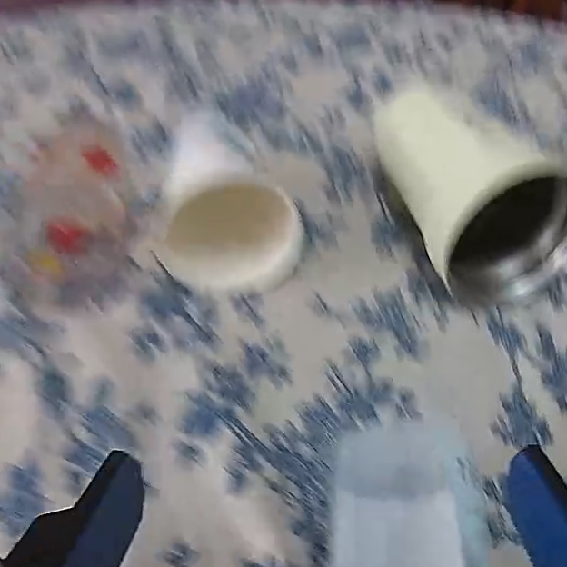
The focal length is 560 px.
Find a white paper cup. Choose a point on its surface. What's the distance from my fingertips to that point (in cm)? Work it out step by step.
Where the fingertips would meet: at (325, 454), depth ≈ 13.1 cm
White paper cup: at (229, 234), depth ≈ 27.3 cm
Ahead = object depth - fingertip depth = 27.3 - 13.1 = 14.2 cm
Right of the fingertips ≈ -4.8 cm
Down from the fingertips ≈ -7.1 cm
Distance = sqrt(ahead^2 + right^2 + down^2) = sqrt(14.2^2 + (-4.8)^2 + (-7.1)^2) = 16.6 cm
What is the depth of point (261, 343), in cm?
27.0
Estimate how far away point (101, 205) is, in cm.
25.8
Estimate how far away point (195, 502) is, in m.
0.21
